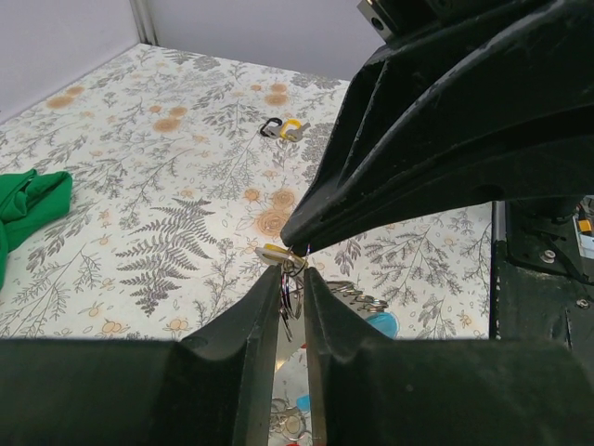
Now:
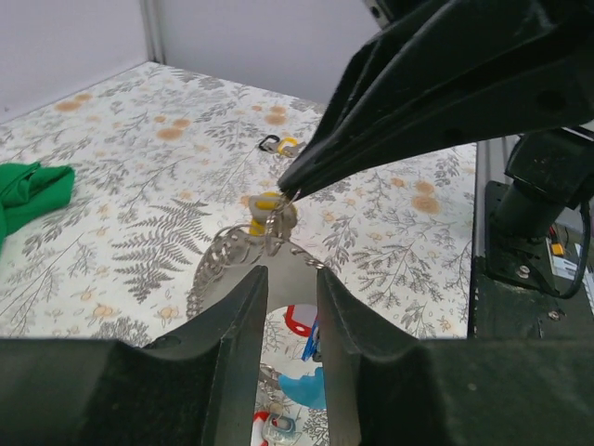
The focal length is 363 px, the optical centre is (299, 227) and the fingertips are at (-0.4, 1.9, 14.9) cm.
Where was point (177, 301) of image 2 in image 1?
[186, 311]
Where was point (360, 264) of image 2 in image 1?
[373, 257]
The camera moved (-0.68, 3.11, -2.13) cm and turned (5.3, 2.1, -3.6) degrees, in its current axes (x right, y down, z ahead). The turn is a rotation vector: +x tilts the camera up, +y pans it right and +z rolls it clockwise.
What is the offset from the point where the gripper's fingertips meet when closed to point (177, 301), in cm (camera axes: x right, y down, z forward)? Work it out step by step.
Match in image 1: (186, 311)
Lens distortion: small
Corrected for the turn = (186, 311) rotated by (-5.3, -2.1, 3.6) degrees = (162, 340)
Parallax in y = 340 − 301 = 39 px
Pixels from centre = 340 − 227 = 113 px
Depth = (focal length × move down − pixels from centre × move ahead) / parallax = (363 × 3.11 − 113 × (-2.13)) / 39 = (1128.93 − (-240.69)) / 39 = 1369.62 / 39 = 35.1 cm
Right of the camera = (x − centre x) × depth / focal length = (177 − 299) × 35.1 / 363 = -11.8 cm
Down from the camera = (y − centre y) × depth / focal length = (301 − 227) × 35.1 / 363 = 7.2 cm
From the fingertips = (right, down, depth) − fingertips = (-11.8, 7.2, 35.1) − (-0.4, 1.9, 14.9) = (-11.4, 5.3, 20.2) cm
If I closed now, would that point be between the fingertips? no
